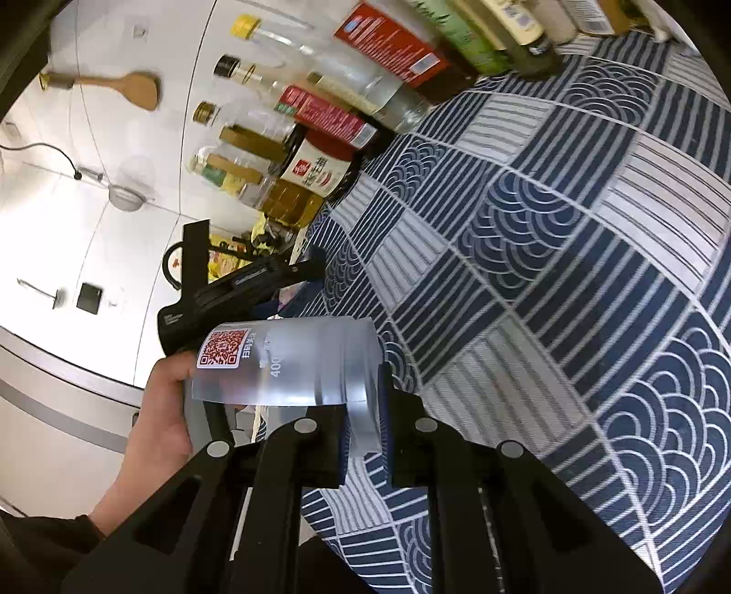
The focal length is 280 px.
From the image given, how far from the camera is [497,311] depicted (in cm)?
14.6

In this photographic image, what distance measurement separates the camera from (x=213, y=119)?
281 mm

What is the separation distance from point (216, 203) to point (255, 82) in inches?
20.87

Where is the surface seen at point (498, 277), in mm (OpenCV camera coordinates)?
(80, -15, 151)

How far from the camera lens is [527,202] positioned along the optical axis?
0.472ft

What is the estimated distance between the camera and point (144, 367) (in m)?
0.697

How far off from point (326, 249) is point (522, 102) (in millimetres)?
296

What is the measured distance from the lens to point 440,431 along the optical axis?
0.240 feet

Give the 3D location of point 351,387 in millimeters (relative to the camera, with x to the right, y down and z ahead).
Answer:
(-4, 30, 98)

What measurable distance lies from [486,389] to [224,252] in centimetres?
77.5

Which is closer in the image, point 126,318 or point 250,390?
point 250,390

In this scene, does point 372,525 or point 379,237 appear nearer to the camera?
point 372,525

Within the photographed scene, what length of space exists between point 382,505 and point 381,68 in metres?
0.403

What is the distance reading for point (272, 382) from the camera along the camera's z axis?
10.0 cm

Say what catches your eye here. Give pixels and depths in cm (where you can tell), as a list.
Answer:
- wooden spatula (133, 89)
- curled translucent plastic label (293, 366): 10.3 cm

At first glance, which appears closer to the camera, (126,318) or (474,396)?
(474,396)

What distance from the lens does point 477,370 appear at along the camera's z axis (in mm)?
146

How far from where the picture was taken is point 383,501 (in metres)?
0.166
